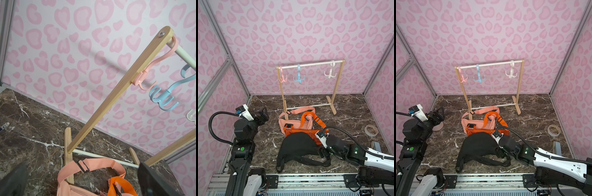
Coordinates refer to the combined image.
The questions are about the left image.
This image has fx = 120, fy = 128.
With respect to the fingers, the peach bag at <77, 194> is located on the left.
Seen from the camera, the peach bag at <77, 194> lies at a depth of 34 cm.
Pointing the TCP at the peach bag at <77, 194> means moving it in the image down.
